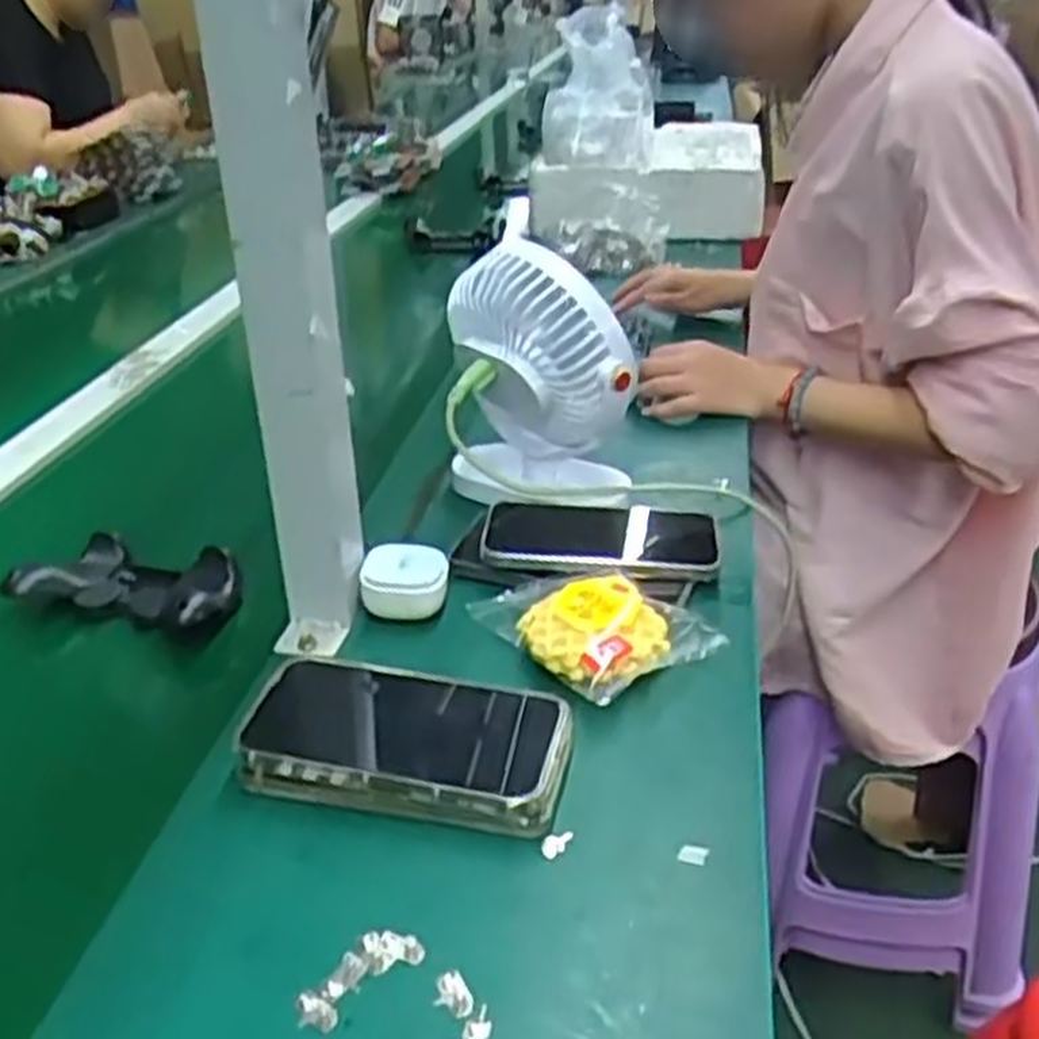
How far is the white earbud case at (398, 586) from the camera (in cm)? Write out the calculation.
Edge pixels: (359, 581), (448, 581)
Real size across the view ≈ 5.7 cm
Apparent size = 448 - 359 = 89 px
Focal length ≈ 1050 px
Depth = focal length × real size / apparent size = 1050 × 5.7 / 89 = 67.2 cm
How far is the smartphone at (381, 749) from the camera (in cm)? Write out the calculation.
Edge pixels: (244, 717), (568, 770)
Real size across the view ≈ 17.0 cm
Apparent size = √((568 - 244)² + (770 - 717)²) = 328 px
Depth = focal length × real size / apparent size = 1050 × 17.0 / 328 = 54.4 cm
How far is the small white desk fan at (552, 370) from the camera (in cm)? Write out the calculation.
Edge pixels: (527, 200), (536, 489)
Real size across the view ≈ 20.7 cm
Apparent size = √((536 - 527)² + (489 - 200)²) = 289 px
Depth = focal length × real size / apparent size = 1050 × 20.7 / 289 = 75.2 cm
